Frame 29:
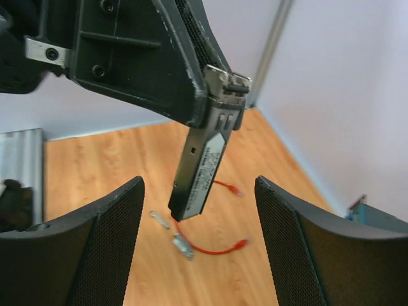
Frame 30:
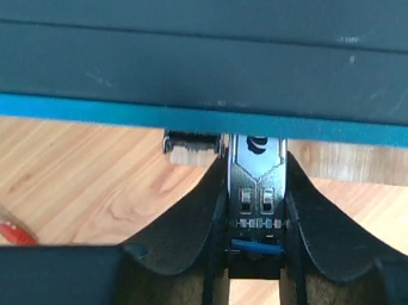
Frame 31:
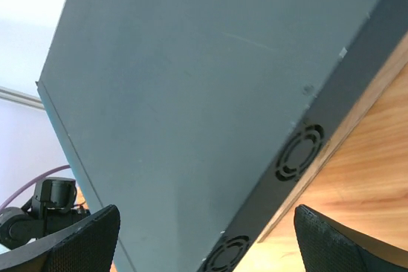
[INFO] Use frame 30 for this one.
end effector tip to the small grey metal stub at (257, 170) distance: 0.038 m
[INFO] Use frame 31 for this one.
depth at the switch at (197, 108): 0.190 m
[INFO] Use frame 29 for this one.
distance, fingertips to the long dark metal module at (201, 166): 0.069 m
